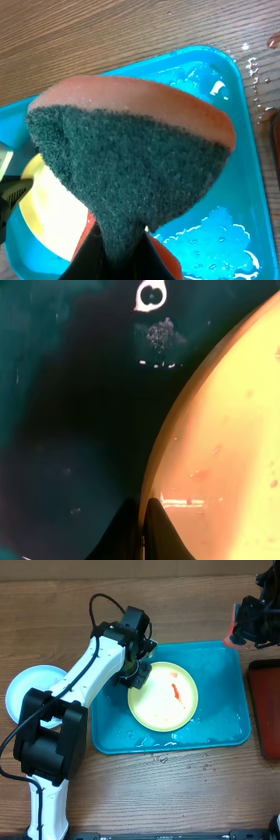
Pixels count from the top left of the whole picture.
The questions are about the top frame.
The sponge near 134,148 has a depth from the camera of 6.5 centimeters.
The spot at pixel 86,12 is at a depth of 32.6 centimeters.
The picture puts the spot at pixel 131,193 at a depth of 6.9 centimeters.
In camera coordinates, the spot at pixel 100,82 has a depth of 6.8 centimeters.
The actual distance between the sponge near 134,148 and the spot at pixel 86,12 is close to 31.9 centimeters.
